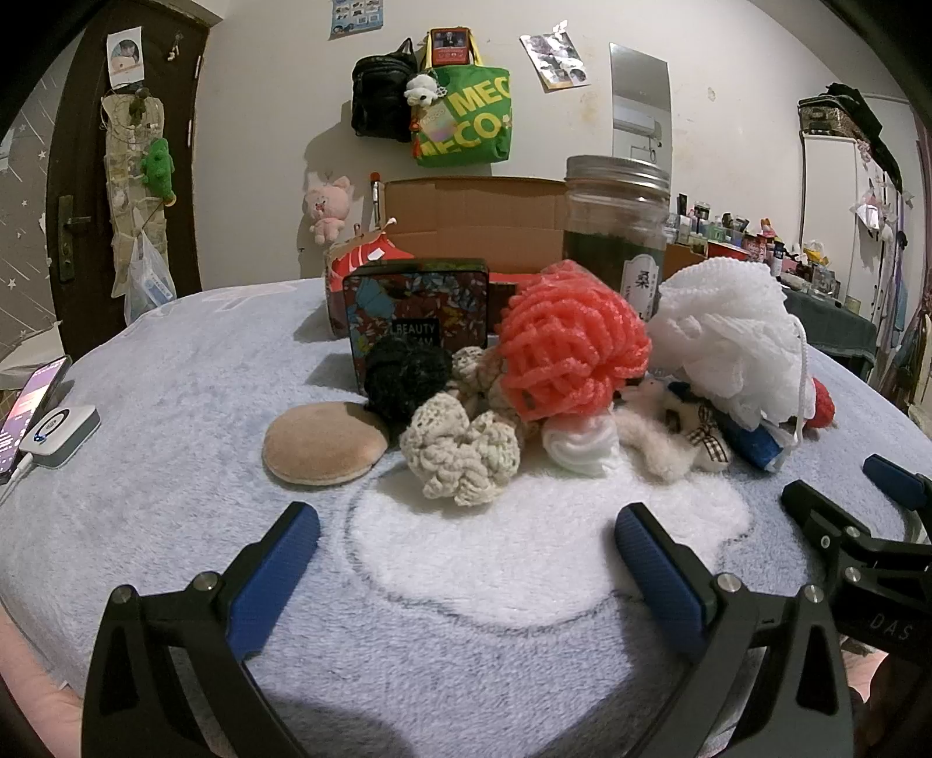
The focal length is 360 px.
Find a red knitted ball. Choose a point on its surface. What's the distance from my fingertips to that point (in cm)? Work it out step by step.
Where the fingertips would meet: pixel (466, 497), depth ≈ 13.1 cm
Red knitted ball: pixel (571, 340), depth ≈ 10.3 cm
Ahead = object depth − fingertip depth = 10.3 − 13.1 = -2.8 cm
Right of the fingertips ≈ 3.2 cm
Down from the fingertips ≈ -5.4 cm
Total distance = √(ahead² + right² + down²) = √((-2.8)² + 3.2² + (-5.4)²) = 6.9 cm
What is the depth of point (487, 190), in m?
0.415
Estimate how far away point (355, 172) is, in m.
1.069
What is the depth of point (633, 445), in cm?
13.8
